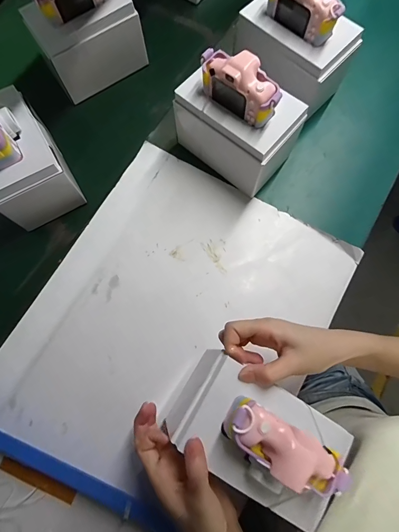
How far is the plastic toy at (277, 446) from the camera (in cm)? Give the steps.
Opposite edges: (223, 421), (340, 493)
True size ≈ 10.7 cm
Apparent size = √((340 - 223)² + (493 - 421)²) = 137 px
Focal length ≈ 310 px
Depth = focal length · true size / apparent size = 310 · 10.7 / 137 = 24.2 cm
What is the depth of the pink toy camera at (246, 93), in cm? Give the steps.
Opposite edges: (201, 55), (276, 106)
True size ≈ 10.2 cm
Apparent size = √((276 - 201)² + (106 - 55)²) = 91 px
Depth = focal length · true size / apparent size = 310 · 10.2 / 91 = 34.7 cm
